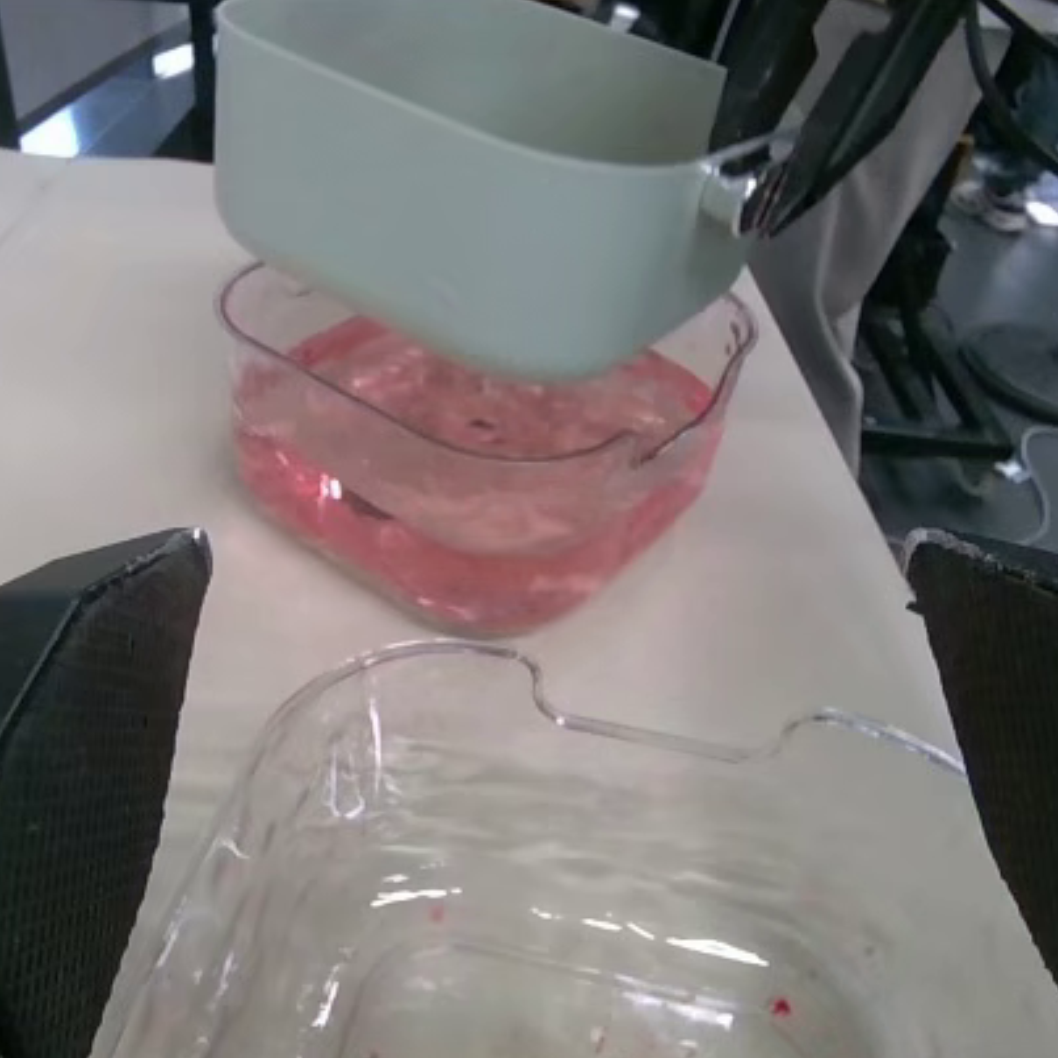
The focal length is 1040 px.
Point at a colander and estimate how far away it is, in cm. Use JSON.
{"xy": [468, 179], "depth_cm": 25.2}
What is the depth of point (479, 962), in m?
0.237
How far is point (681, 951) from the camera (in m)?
0.243
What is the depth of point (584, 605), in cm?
34.0
